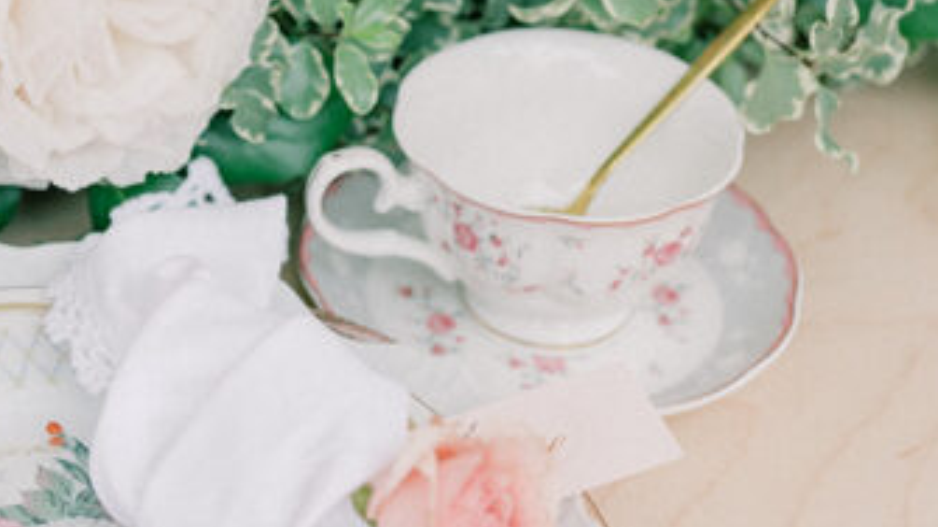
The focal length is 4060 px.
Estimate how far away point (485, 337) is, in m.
1.248
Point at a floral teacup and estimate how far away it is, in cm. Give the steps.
Pixel: (525, 175)
Edge pixels: (306, 197), (737, 161)
Span in pixels = sqrt((737 - 306)^2 + (197 - 161)^2) = 433 px
Actual span ≈ 13.4 cm
Depth = focal length * actual span / span in pixels = 4060 * 13.4 / 433 = 125.6 cm
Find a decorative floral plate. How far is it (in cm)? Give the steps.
Pixel: (656, 343)
Edge pixels: (323, 315), (793, 315)
Span in pixels = 793 - 323 = 470 px
Actual span ≈ 14.6 cm
Depth = focal length * actual span / span in pixels = 4060 * 14.6 / 470 = 126.1 cm
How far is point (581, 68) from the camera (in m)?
1.285
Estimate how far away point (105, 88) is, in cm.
118.6
